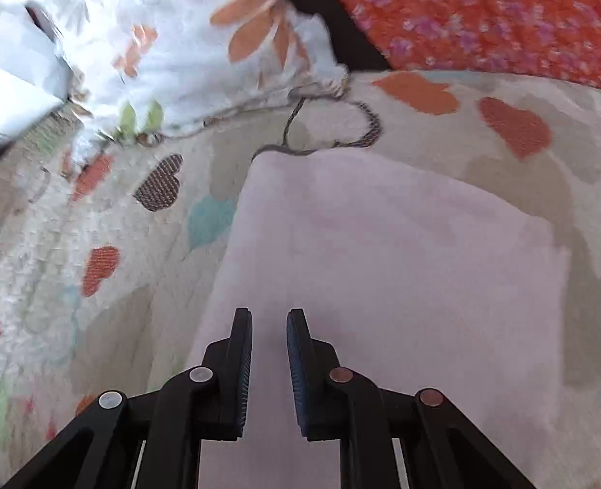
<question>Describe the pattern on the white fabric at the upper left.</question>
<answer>It has a leaf print that includes orange-brown leaves.</answer>
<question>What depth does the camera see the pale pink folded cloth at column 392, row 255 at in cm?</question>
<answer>~15.0 cm</answer>
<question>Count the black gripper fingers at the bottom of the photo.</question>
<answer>Two</answer>
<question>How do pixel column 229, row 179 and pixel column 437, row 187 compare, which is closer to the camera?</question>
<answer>pixel column 437, row 187</answer>
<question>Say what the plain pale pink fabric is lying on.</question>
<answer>The plain pale pink fabric is lying on a patterned fabric surface.</answer>
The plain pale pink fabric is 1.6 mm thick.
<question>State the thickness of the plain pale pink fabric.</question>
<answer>1.6 mm</answer>
